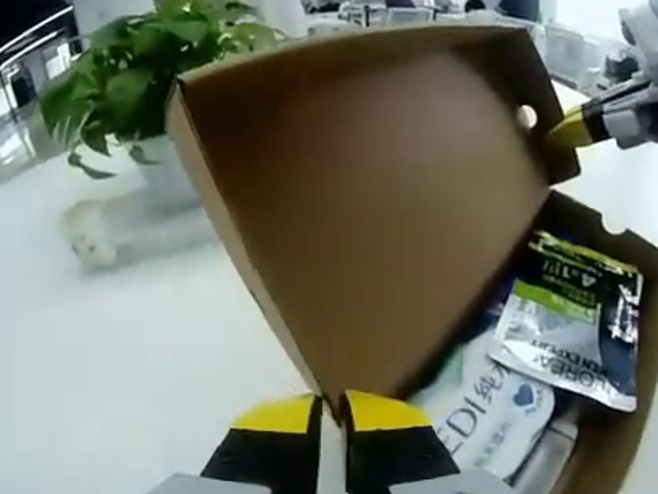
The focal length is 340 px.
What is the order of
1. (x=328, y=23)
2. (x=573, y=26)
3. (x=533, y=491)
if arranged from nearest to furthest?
1. (x=533, y=491)
2. (x=328, y=23)
3. (x=573, y=26)

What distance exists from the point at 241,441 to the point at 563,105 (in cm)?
104.6

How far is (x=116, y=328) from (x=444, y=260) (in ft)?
1.100

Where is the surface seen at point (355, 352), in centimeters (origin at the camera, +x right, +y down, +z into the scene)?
(1.3, 5.2, 16.4)

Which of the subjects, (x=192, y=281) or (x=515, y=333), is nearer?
(x=515, y=333)

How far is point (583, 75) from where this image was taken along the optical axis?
254.8 cm

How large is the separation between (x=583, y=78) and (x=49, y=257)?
422.7 centimetres

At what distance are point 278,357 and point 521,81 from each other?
0.340 metres

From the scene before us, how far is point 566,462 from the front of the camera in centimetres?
15.7

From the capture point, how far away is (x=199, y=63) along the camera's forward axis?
0.353 m

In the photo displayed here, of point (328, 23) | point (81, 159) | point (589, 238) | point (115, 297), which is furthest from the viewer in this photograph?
point (328, 23)

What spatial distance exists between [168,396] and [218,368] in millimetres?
54

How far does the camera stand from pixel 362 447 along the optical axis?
7.7cm

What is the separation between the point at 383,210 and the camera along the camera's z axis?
178 millimetres

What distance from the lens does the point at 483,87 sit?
23.7 cm

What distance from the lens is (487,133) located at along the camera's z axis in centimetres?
23.4

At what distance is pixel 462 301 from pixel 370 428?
143 mm

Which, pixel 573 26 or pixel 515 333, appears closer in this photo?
pixel 515 333

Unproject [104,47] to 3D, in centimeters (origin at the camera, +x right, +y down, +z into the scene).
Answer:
(-25.8, -23.1, 28.2)

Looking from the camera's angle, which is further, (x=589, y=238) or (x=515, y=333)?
(x=589, y=238)

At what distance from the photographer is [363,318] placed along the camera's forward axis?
0.169 m

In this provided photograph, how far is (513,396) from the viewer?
0.173 meters

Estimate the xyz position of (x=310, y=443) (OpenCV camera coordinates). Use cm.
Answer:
(-0.5, 5.3, 8.2)
